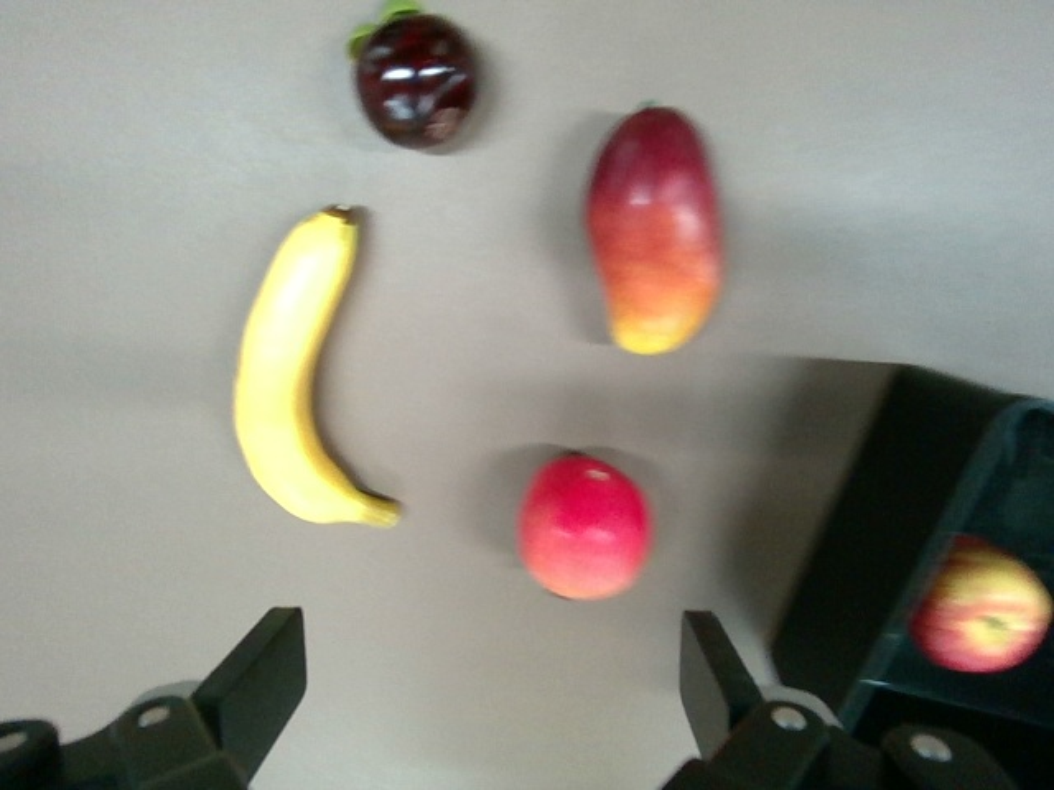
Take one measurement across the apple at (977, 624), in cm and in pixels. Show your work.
True size ~ 7.5 cm
Endpoints: (952, 669), (1016, 558)
Size in the image = sqrt((1016 - 952)**2 + (669 - 558)**2) = 128 px
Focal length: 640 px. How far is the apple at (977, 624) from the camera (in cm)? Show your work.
Depth = focal length * true size / size in the image = 640 * 7.5 / 128 = 37.5 cm
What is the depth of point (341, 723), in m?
0.468
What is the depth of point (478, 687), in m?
0.456
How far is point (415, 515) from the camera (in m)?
0.414
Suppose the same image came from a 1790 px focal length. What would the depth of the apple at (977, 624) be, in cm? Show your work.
Depth = focal length * true size / size in the image = 1790 * 7.5 / 128 = 104.9 cm
